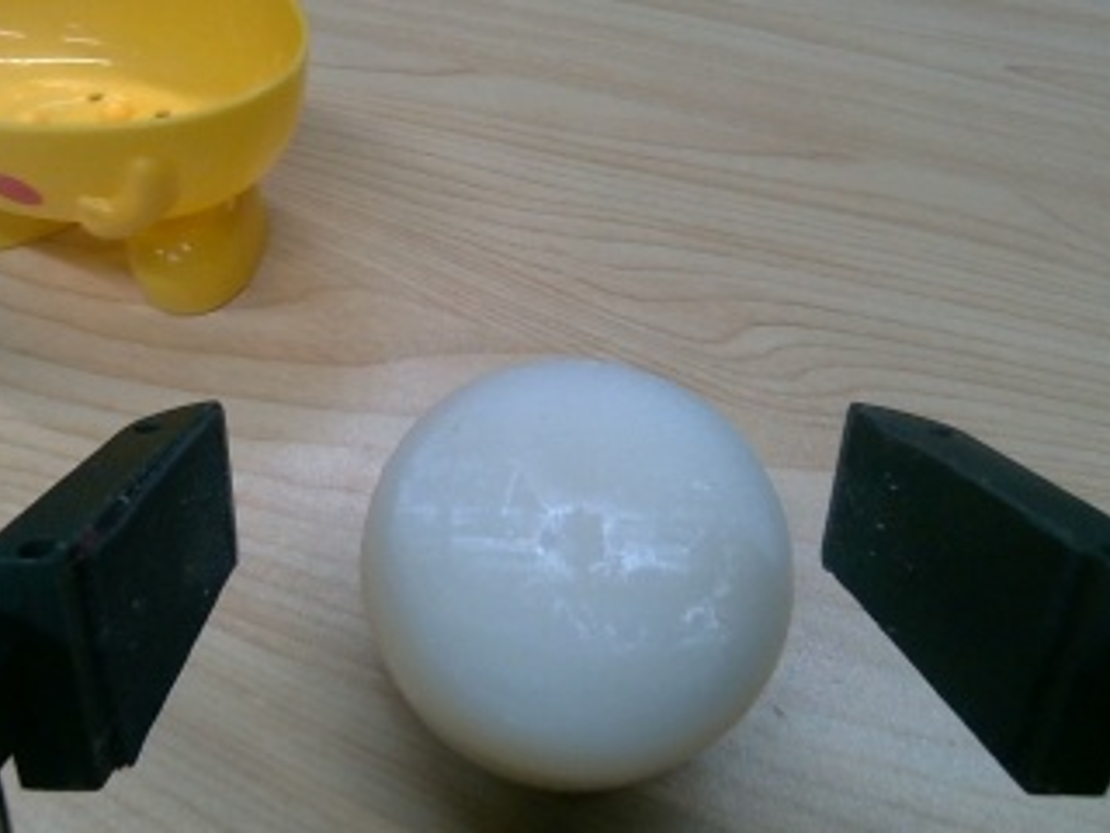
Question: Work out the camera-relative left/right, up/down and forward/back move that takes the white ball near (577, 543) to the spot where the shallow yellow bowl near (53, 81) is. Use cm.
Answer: Left by 12.0 centimetres, up by 10.3 centimetres, forward by 8.3 centimetres.

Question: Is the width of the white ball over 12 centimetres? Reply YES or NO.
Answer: NO.

